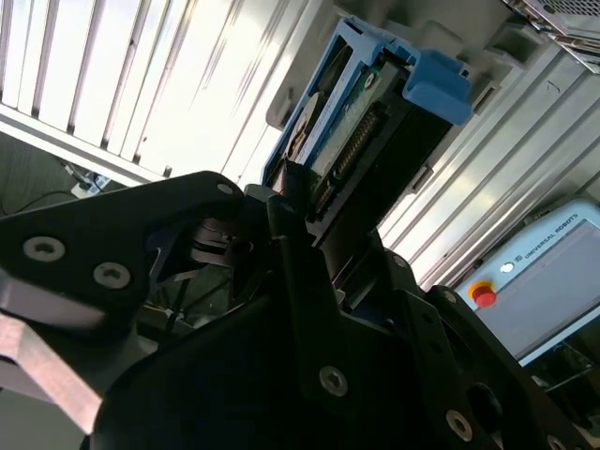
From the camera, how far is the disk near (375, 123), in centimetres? roughly 11.2 centimetres
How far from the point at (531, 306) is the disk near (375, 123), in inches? roughly 22.3 inches
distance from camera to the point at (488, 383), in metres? roughly 0.092 metres
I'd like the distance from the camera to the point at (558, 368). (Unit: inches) roughly 72.8 inches
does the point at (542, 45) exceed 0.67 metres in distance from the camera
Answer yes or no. no
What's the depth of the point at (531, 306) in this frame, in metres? roughly 0.550 metres
